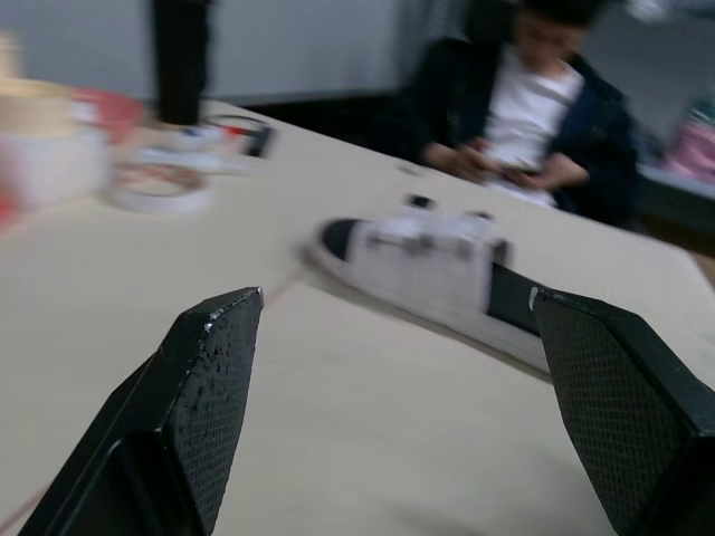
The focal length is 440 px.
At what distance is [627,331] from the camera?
72mm

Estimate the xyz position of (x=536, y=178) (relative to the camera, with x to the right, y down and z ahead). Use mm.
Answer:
(397, -201, 979)

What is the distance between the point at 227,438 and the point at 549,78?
1.213 m

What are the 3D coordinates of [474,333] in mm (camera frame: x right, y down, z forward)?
(86, 49, 330)

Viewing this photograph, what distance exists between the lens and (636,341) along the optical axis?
7.0cm

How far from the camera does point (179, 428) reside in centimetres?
6.0

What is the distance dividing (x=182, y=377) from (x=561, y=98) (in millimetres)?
1199

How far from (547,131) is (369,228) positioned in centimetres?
88.3

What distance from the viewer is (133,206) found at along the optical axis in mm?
407

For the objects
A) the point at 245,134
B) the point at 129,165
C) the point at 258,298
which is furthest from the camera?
the point at 245,134

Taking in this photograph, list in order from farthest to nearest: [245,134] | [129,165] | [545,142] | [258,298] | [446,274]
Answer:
1. [545,142]
2. [245,134]
3. [129,165]
4. [446,274]
5. [258,298]

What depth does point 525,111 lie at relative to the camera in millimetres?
1061

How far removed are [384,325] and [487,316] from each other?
0.249ft

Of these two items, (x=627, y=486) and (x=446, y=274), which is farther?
(x=446, y=274)

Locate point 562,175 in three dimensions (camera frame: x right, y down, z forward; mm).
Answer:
(459, -208, 988)

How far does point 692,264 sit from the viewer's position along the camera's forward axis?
1.899 feet

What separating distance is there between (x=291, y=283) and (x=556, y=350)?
28.3 cm

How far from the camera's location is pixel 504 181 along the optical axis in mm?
988

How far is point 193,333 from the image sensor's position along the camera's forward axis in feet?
0.233

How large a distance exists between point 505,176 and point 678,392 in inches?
39.28

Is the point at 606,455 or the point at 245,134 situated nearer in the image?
the point at 606,455

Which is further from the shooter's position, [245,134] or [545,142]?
[545,142]

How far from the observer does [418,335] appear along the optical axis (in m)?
0.330
